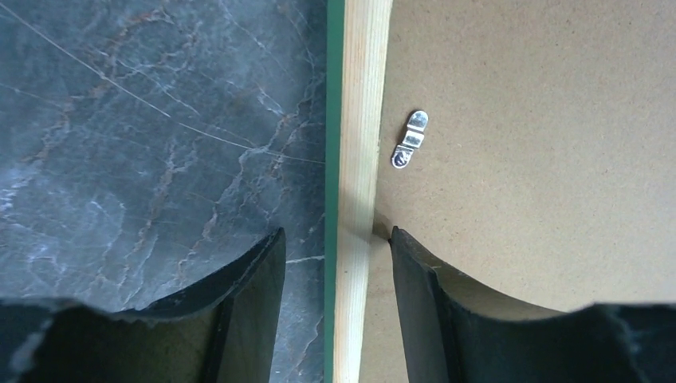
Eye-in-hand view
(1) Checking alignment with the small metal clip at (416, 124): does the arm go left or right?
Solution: right
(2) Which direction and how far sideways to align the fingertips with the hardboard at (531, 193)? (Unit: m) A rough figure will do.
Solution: right 0.09
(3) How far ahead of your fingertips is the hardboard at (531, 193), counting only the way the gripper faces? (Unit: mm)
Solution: 26
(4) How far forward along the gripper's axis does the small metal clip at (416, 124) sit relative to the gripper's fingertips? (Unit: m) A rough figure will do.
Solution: 0.02
